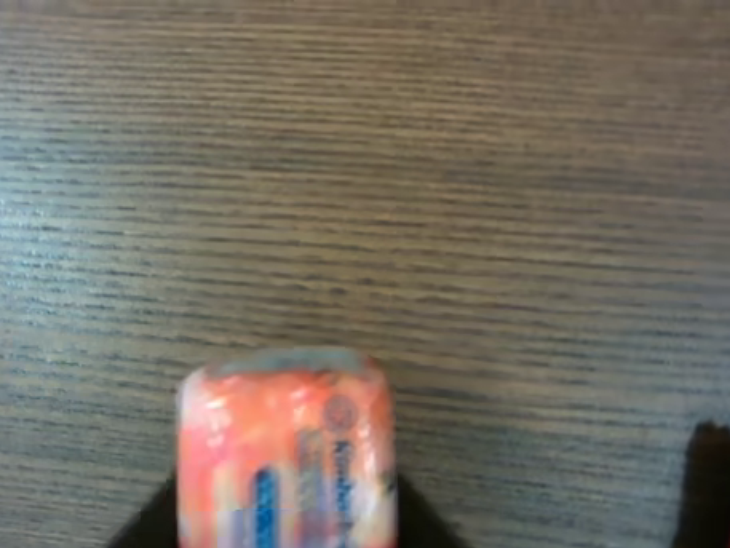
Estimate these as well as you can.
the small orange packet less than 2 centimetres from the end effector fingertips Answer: No.
